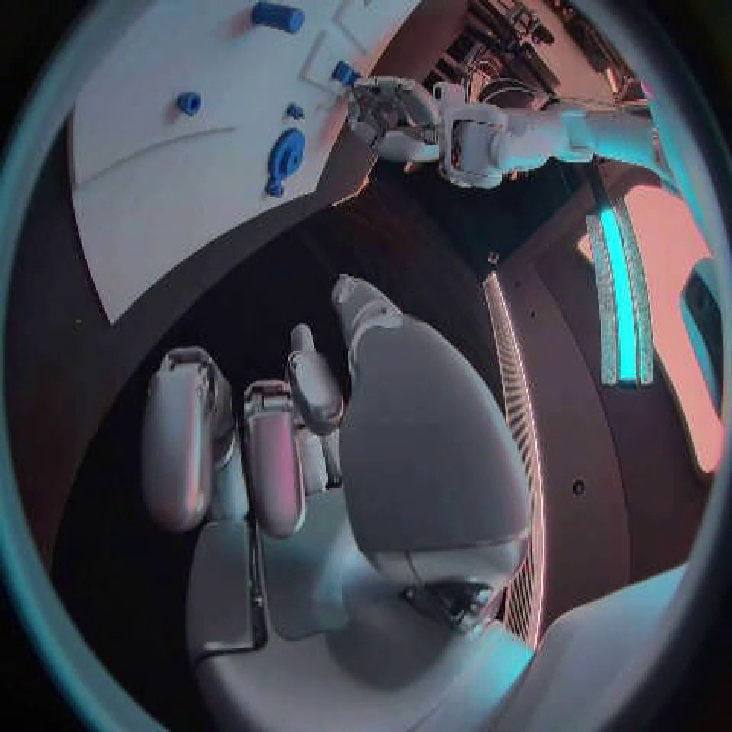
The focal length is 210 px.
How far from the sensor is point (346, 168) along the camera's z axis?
0.435m

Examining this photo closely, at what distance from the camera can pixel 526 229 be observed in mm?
2211

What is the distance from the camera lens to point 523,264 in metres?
2.142

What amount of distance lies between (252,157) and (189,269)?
0.415 ft

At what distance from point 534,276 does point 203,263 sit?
9.653 feet

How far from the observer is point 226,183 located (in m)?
0.156

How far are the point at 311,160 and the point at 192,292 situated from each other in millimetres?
250

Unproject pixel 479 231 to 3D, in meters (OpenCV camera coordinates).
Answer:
(1.673, -1.506, 2.363)

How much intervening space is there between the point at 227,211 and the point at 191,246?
5.5 cm

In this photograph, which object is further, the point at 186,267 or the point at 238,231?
the point at 238,231

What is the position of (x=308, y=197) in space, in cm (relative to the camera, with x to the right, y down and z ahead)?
(-10.8, -28.4, 37.2)

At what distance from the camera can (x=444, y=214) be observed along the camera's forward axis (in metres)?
2.359

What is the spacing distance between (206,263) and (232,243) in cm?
4.9

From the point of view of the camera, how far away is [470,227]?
236.7 centimetres

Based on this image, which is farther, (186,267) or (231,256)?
(231,256)

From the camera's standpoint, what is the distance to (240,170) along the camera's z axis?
160 millimetres

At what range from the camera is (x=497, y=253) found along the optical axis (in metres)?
2.413

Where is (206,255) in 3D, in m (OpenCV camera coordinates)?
(-0.194, -0.111, 0.202)

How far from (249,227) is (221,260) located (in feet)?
0.189

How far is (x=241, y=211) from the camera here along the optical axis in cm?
20.9
